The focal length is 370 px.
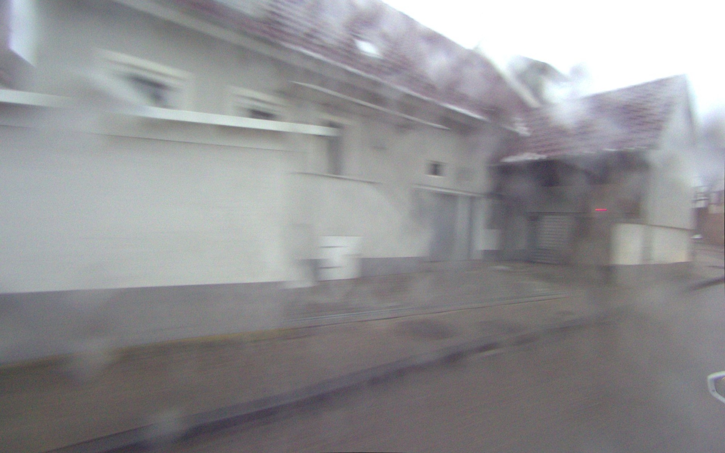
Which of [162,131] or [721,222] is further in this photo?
[721,222]

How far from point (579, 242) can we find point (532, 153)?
17.0 ft

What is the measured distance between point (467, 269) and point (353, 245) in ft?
11.3

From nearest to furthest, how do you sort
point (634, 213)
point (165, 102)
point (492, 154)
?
1. point (165, 102)
2. point (634, 213)
3. point (492, 154)

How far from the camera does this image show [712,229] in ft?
119

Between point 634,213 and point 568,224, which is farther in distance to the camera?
point 568,224

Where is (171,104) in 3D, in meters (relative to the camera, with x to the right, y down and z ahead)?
(-1.98, -1.24, 3.82)

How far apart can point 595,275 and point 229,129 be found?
32.6ft

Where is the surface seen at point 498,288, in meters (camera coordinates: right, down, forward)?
(2.77, 1.19, 7.76)

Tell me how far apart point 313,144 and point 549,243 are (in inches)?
390

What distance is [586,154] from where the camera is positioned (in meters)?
10.8

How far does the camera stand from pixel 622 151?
10244 millimetres

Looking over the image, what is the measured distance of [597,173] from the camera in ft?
44.8

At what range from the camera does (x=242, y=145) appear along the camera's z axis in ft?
14.2

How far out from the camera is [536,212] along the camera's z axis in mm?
16074

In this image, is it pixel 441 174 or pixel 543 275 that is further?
pixel 441 174

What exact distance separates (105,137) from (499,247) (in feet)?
43.6

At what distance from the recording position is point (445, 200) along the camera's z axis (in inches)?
489

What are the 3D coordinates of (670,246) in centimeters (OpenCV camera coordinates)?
(962, 52, 1173)

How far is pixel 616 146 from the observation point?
9.99 meters

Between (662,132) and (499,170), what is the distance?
460cm

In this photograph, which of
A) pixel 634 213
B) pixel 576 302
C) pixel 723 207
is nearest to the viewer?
pixel 576 302

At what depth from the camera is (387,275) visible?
330 inches
